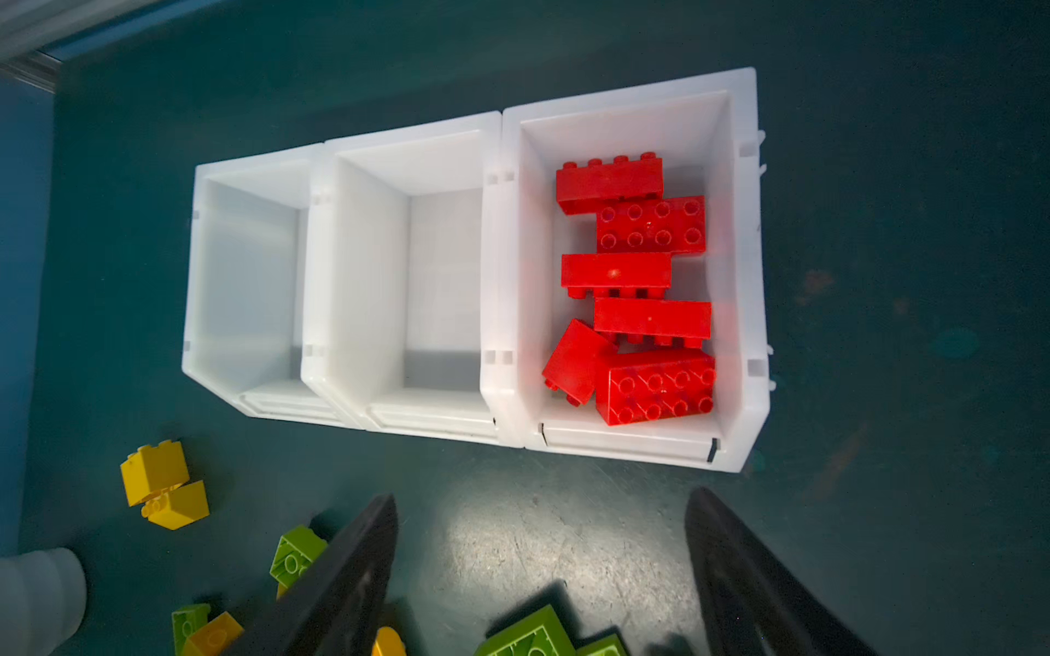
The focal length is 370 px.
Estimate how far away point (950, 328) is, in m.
0.195
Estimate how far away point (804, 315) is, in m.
0.215
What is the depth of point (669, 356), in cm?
20.7
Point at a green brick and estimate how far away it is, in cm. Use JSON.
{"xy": [301, 545], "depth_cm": 29.4}
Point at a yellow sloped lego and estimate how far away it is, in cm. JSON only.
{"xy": [220, 632], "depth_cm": 32.4}
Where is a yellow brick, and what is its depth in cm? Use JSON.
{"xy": [155, 472], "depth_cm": 34.4}
